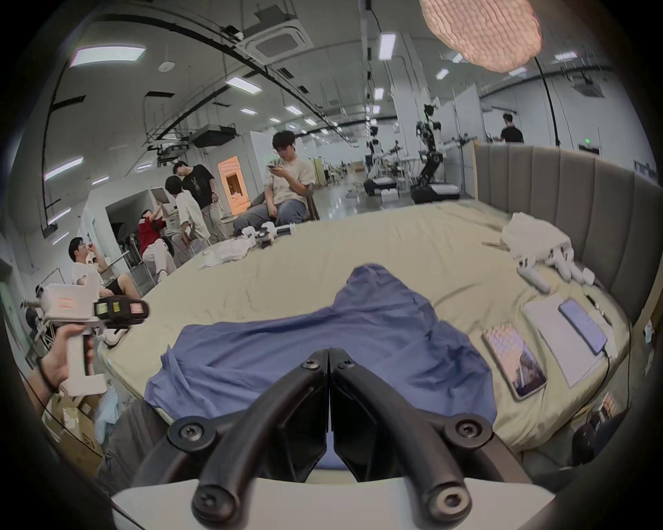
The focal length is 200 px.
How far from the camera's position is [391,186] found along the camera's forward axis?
3.69 m

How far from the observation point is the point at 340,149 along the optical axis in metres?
6.62

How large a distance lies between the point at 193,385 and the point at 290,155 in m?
1.81

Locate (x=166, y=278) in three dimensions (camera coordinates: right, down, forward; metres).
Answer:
(-1.051, 0.084, 0.960)

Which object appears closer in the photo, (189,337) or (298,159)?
(189,337)

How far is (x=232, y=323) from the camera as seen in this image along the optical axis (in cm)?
45.7

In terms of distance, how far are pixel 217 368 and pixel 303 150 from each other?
804.8 centimetres

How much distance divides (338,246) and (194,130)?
848.1cm

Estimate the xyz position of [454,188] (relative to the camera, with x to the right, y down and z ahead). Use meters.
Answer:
(1.679, -1.048, 2.218)

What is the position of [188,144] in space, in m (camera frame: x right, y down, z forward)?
(-5.389, -4.543, 5.120)

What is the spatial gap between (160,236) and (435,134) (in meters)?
3.81

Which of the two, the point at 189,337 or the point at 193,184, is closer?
the point at 189,337

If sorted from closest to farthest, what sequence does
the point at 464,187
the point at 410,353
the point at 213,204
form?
the point at 410,353, the point at 213,204, the point at 464,187

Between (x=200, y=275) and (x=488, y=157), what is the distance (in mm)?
1600

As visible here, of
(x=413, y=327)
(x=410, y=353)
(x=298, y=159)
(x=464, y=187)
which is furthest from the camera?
(x=464, y=187)

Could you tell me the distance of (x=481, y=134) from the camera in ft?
5.49

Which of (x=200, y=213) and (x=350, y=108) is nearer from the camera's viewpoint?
(x=200, y=213)

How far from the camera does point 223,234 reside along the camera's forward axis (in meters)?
2.64

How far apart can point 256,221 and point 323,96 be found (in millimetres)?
7600

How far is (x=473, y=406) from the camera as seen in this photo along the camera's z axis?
0.17 metres

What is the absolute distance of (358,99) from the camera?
226.04 inches

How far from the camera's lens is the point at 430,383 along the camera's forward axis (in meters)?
0.22

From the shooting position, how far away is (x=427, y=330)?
307 millimetres
